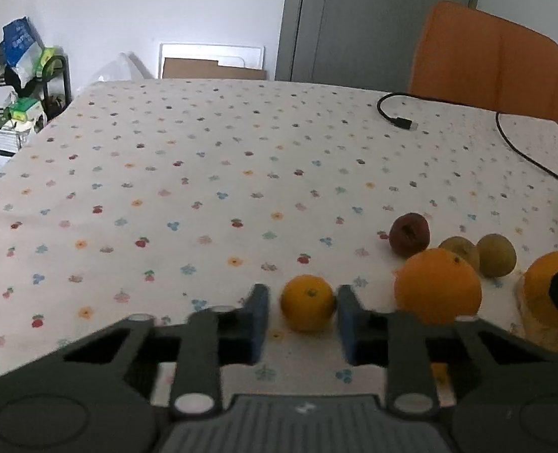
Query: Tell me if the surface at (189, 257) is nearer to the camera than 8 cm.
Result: Nope.
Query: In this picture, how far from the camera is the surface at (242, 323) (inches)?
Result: About 4.1 in.
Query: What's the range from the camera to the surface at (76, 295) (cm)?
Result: About 16.5 cm.
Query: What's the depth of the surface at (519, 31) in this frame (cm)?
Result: About 61.4 cm.
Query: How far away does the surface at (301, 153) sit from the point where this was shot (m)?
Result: About 0.297 m.
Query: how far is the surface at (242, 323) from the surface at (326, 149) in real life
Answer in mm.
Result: About 227 mm.
